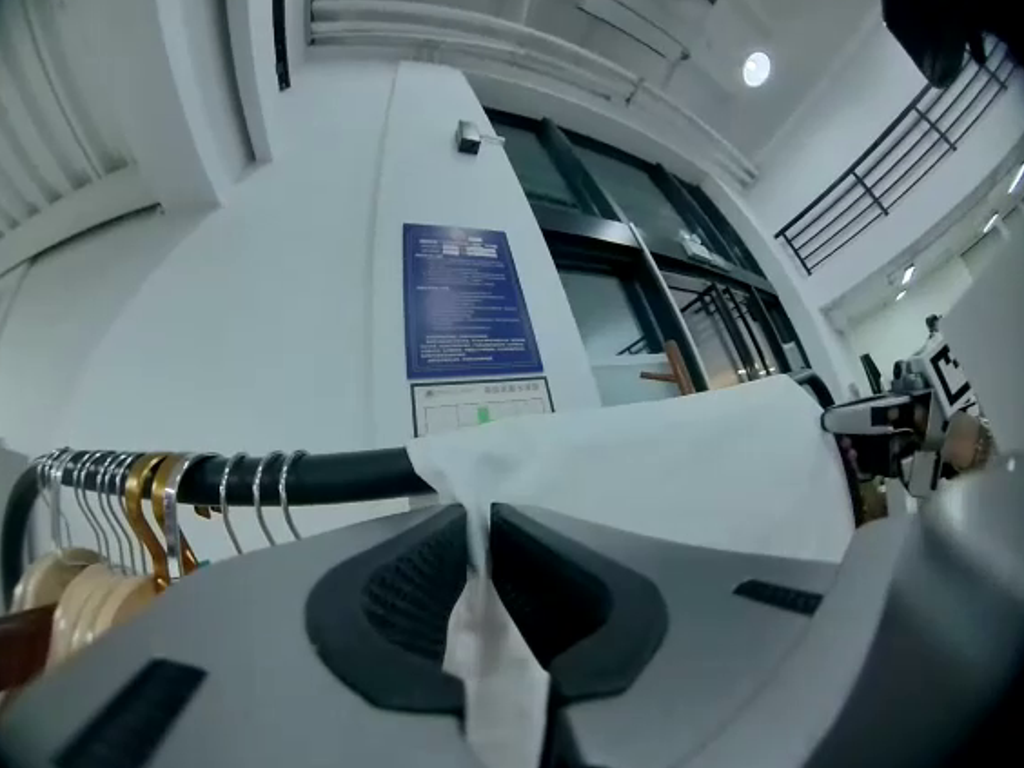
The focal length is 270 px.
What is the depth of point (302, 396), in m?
0.468
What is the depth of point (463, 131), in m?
0.895
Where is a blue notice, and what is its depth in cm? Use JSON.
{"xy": [467, 318], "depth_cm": 61.1}
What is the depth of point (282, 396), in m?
0.458
